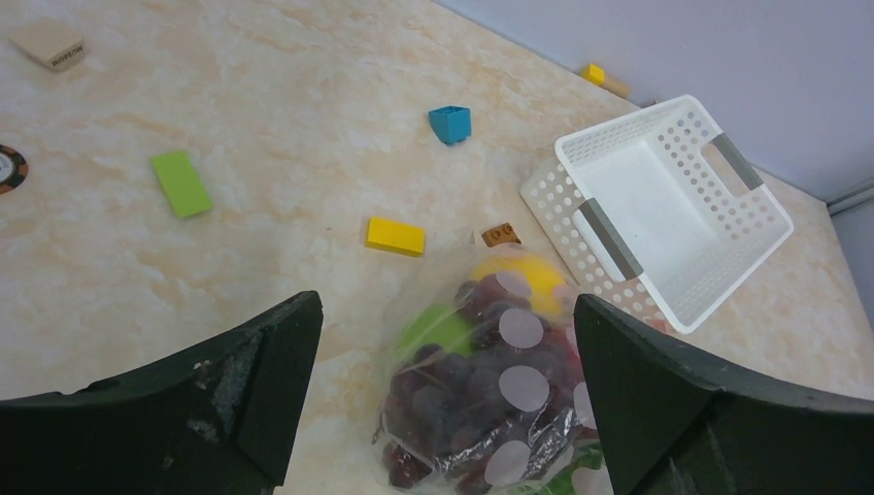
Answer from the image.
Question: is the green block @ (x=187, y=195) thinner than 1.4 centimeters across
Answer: No.

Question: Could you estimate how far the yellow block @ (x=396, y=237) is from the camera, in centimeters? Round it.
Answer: It's 39 centimeters away.

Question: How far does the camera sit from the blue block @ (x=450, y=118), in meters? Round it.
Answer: It's 0.46 meters away.

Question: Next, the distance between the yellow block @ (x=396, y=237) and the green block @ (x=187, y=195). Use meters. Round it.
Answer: Looks like 0.16 meters.

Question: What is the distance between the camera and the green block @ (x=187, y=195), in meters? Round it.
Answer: The green block @ (x=187, y=195) sits about 0.33 meters away.

